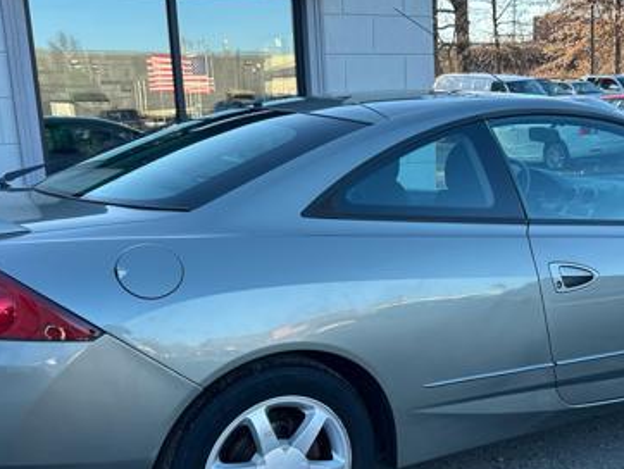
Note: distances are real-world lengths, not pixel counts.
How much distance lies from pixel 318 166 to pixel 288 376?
716 mm

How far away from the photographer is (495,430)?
9.90 ft

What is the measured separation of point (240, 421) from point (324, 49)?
5.80 metres

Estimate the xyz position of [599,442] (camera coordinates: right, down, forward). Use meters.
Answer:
(1.29, 0.93, 3.62)

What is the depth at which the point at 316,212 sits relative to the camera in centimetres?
275

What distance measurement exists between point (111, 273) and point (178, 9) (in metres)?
5.59

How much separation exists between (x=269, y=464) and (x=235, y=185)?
2.96 feet

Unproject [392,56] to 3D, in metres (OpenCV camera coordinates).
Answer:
(0.78, -1.72, 8.23)

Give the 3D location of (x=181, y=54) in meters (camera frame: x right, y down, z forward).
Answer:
(-1.14, -1.59, 7.69)

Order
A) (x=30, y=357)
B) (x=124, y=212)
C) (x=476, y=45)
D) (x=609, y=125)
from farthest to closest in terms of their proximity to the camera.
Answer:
(x=476, y=45) > (x=609, y=125) > (x=124, y=212) > (x=30, y=357)

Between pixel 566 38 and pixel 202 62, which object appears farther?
pixel 566 38

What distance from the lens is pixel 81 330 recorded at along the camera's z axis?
2330mm

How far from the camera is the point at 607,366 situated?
3.16m

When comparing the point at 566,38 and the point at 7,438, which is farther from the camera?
the point at 566,38

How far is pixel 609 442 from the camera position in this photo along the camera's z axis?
142 inches

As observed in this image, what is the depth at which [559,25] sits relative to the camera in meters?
47.9

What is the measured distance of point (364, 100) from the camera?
3.40 m

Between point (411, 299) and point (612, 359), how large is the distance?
0.99 meters

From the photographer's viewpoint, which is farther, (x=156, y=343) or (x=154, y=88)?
(x=154, y=88)

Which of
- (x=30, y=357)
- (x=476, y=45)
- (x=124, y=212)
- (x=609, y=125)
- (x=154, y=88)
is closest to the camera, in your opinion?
(x=30, y=357)

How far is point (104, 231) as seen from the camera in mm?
2531

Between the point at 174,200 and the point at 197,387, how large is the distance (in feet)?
2.11

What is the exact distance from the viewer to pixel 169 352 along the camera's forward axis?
2393 millimetres
